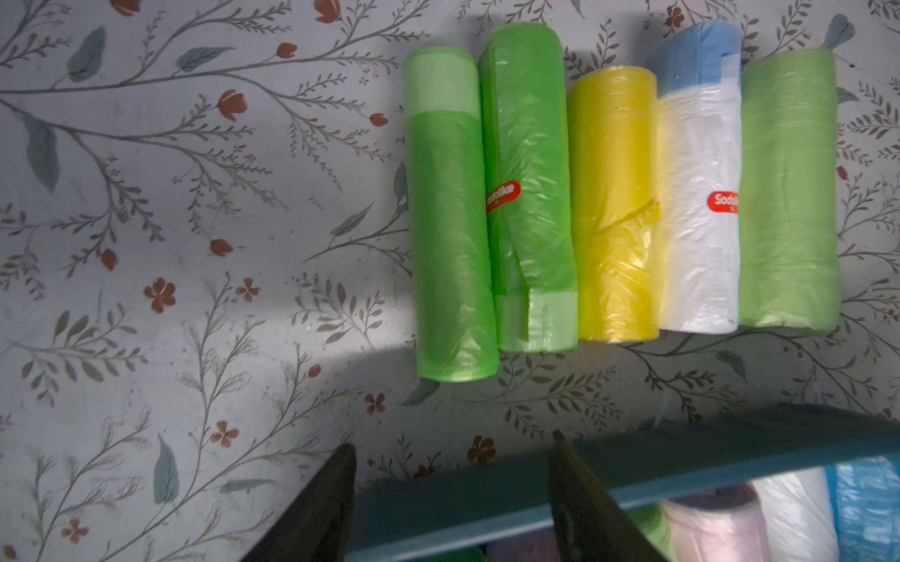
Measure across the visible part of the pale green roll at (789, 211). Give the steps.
Real size ~ 12.9 cm
Edge pixels: (789, 51), (790, 327)
Size in pixels = sqrt((790 - 789)**2 + (327 - 51)**2) = 276 px
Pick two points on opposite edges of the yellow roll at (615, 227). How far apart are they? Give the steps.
Real size ~ 12.5 cm
Edge pixels: (611, 66), (619, 342)
Size in pixels = sqrt((619 - 611)**2 + (342 - 66)**2) = 276 px
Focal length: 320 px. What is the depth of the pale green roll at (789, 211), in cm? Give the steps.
Distance from the camera = focal length * real size / size in pixels = 320 * 12.9 / 276 = 15.0 cm
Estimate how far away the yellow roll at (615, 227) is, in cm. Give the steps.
Distance from the camera = focal length * real size / size in pixels = 320 * 12.5 / 276 = 14.5 cm
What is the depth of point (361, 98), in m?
0.180
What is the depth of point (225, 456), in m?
0.173
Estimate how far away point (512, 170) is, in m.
0.144
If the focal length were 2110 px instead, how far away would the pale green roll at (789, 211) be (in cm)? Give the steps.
Distance from the camera = focal length * real size / size in pixels = 2110 * 12.9 / 276 = 98.6 cm
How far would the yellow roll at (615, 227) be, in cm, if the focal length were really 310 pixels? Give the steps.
Distance from the camera = focal length * real size / size in pixels = 310 * 12.5 / 276 = 14.0 cm
